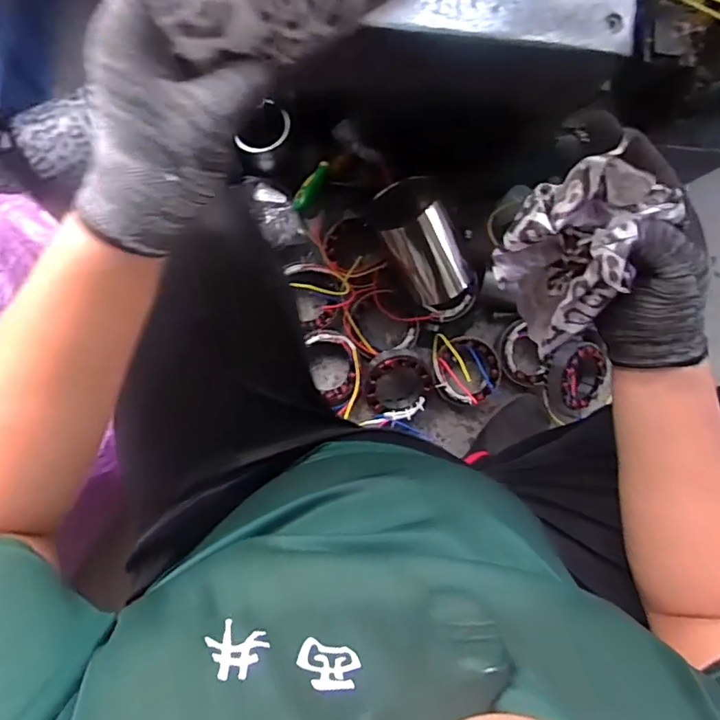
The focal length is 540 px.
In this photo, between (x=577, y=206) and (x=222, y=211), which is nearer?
(x=577, y=206)

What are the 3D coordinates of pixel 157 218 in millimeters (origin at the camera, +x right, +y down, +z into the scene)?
(-107, -74, 284)

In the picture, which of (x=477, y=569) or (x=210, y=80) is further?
(x=477, y=569)

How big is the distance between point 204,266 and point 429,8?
32.5cm

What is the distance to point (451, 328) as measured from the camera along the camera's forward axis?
954mm

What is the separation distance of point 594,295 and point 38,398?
0.38 meters

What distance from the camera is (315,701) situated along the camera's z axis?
237 mm

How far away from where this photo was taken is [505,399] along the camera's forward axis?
3.214 ft

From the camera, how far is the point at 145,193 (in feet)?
0.90

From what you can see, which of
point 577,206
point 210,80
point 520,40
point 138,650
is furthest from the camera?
point 520,40

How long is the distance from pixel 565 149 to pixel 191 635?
1.395ft

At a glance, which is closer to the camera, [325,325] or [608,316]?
[608,316]

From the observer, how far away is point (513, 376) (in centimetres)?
91.9

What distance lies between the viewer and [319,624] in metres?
0.28

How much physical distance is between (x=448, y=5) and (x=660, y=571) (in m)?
0.54

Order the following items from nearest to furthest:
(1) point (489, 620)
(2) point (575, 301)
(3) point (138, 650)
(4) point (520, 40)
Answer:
(3) point (138, 650) → (1) point (489, 620) → (2) point (575, 301) → (4) point (520, 40)

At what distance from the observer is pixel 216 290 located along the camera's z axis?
1.516ft

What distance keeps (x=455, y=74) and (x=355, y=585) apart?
0.79 meters

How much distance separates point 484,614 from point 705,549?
0.733 feet

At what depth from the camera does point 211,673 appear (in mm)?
235

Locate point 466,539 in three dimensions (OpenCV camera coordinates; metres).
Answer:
(0.076, 0.127, 0.382)

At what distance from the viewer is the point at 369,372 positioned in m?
0.87

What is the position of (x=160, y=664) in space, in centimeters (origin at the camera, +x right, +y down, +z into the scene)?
(-8.6, 13.1, 23.2)
